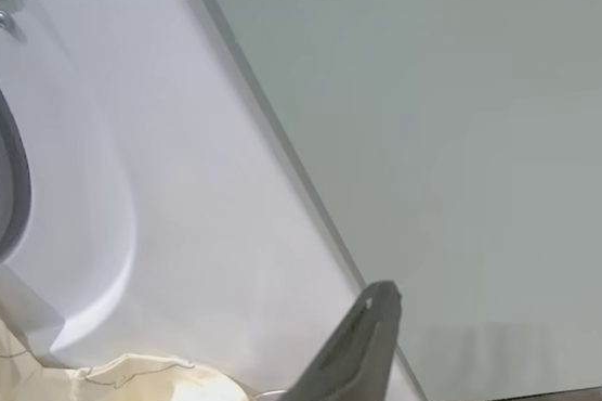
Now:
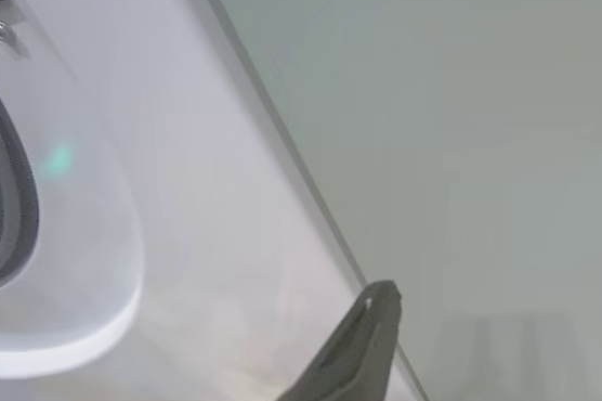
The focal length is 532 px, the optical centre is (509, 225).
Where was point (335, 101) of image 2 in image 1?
[311, 72]
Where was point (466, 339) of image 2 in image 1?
[436, 294]
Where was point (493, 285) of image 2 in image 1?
[458, 240]
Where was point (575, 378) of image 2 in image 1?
[538, 328]
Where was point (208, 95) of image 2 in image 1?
[197, 71]
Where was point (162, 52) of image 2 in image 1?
[156, 32]
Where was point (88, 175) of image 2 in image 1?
[80, 153]
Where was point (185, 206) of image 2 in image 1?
[175, 176]
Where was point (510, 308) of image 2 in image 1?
[475, 261]
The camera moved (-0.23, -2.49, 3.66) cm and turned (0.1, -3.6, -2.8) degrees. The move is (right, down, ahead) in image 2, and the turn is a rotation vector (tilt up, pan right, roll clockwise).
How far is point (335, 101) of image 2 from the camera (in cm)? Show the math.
Match in image 1: (311, 72)
Lens distortion: small
Corrected for the turn = (311, 72) rotated by (-0.1, 3.6, 2.8) degrees = (356, 68)
Disparity in y = 68 - 101 = -33 px
Pixels from centre = 68 - 225 = -157 px
Depth = (focal length × move down - pixels from centre × move ahead) / disparity = (532 × (-2.49) - (-157) × 3.66) / (-33) = (-1324.68 - (-574.62)) / (-33) = -750.06 / (-33) = 22.7 cm
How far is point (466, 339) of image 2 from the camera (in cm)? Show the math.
Match in image 1: (436, 294)
Lens distortion: small
Corrected for the turn = (436, 294) rotated by (-0.1, 3.6, 2.8) degrees = (467, 292)
Disparity in y = 292 - 339 = -47 px
Pixels from centre = 292 - 225 = 67 px
Depth = (focal length × move down - pixels from centre × move ahead) / disparity = (532 × (-2.49) - 67 × 3.66) / (-47) = (-1324.68 - 245.22) / (-47) = -1569.9 / (-47) = 33.4 cm
